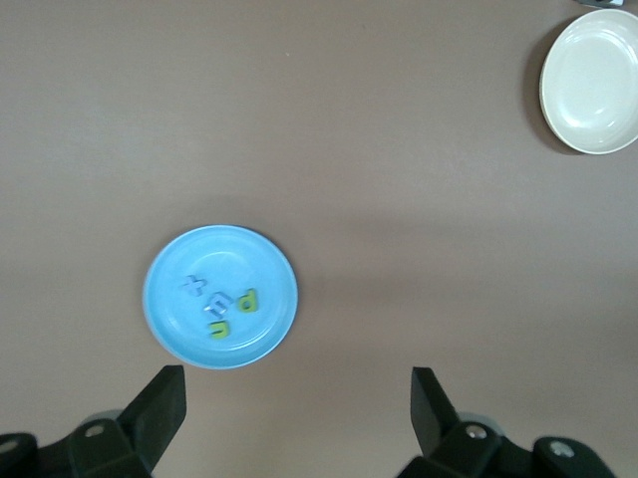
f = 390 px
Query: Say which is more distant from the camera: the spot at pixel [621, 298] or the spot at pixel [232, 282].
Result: spot at pixel [621, 298]
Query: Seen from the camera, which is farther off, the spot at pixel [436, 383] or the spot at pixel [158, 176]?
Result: spot at pixel [158, 176]
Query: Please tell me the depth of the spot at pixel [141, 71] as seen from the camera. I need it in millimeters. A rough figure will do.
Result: 485
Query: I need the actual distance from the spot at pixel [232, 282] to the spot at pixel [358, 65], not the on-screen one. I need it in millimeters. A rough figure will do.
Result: 344
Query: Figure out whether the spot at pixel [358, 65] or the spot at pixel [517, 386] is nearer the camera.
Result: spot at pixel [358, 65]
